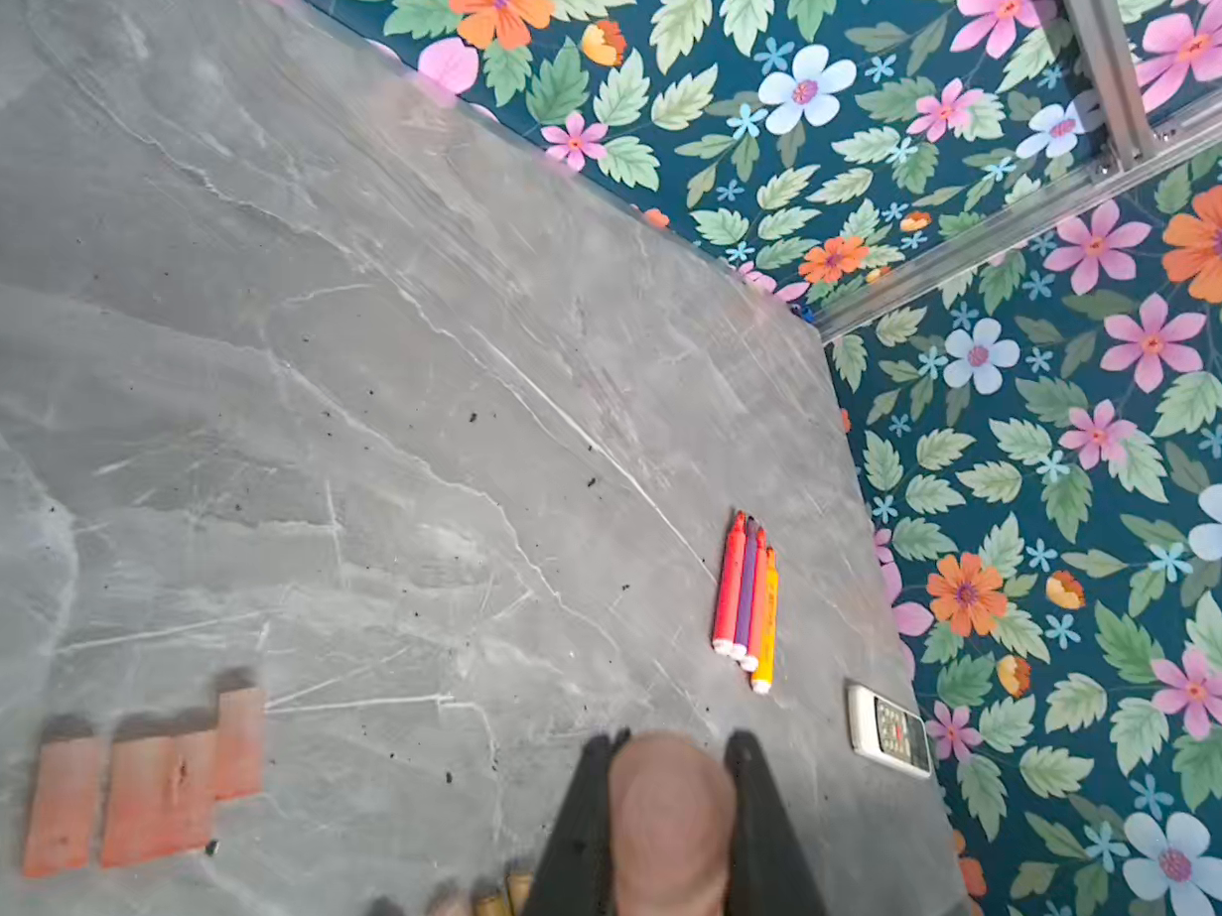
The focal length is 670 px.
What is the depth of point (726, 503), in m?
0.588
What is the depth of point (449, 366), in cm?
40.9
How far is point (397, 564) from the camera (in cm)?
33.9
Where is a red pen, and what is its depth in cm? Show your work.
Position in the image: (733, 545)
Endpoints: (722, 653), (737, 512)
Apparent span = √((737 − 722)² + (653 − 512)²) = 142 px
Physical span ≈ 11.5 cm
Distance = focal length × physical span / apparent span = 670 × 11.5 / 142 = 54.3 cm
